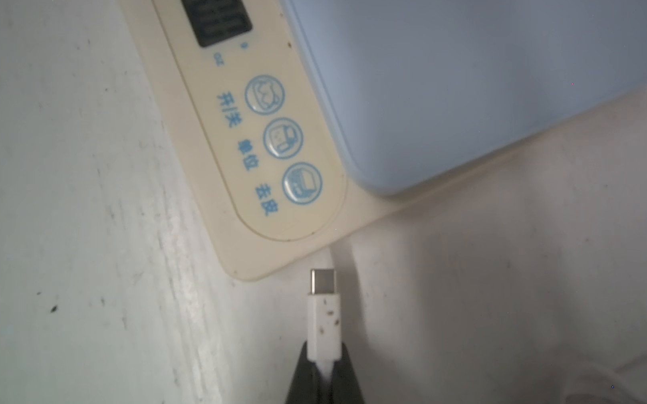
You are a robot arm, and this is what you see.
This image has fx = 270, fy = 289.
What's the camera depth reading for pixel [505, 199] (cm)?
10.9
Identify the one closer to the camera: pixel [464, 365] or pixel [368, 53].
pixel [368, 53]
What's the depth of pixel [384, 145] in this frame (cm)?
7.8
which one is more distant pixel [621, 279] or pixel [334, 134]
pixel [621, 279]
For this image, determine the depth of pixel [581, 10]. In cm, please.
8.8
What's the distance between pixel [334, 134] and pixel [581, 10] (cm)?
9.1
